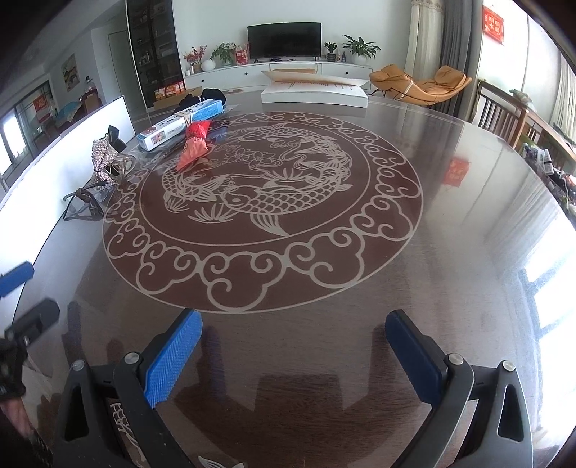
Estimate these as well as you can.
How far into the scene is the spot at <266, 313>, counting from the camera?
It's roughly 121 millimetres from the lens.

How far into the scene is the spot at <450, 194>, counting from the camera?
It's roughly 184 millimetres from the lens.

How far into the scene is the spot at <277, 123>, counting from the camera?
It's roughly 285 millimetres from the lens.

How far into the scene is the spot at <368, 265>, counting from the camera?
It's roughly 138 millimetres from the lens.

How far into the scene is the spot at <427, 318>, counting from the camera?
It's roughly 112 millimetres from the lens.

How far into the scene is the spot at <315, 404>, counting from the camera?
It's roughly 89 millimetres from the lens.

